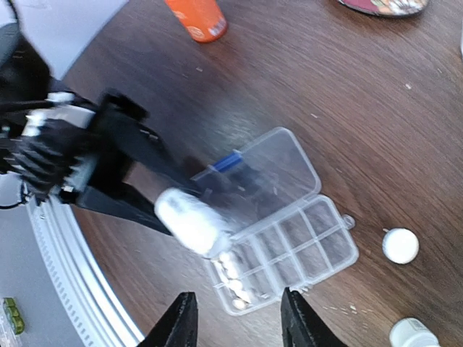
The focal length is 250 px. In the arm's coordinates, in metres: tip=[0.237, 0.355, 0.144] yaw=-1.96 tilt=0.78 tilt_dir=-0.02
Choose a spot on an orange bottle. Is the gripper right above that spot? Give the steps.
Orange bottle: pixel (201, 17)
Where the gripper would land: (286, 271)
Gap right in the image ≈ -0.069 m
Gap up in the image ≈ 0.289 m
Image right, in the arm's axes = (cos(yaw), sin(yaw)) = (cos(-1.96), sin(-1.96)) = (-0.379, -0.925)
Image up, in the arm's axes = (-sin(yaw), cos(yaw)) = (0.925, -0.379)
Move = gap right * image right + gap up * image up = -0.069 * (-0.379, -0.925) + 0.289 * (0.925, -0.379) = (0.293, -0.046) m
Goal = tip + move = (0.237, 0.355) + (0.293, -0.046) = (0.530, 0.309) m
Length of the move = sqrt(0.293^2 + (-0.046)^2) = 0.297 m
Lined up (within 0.02 m)? 0.297 >= 0.02, so no
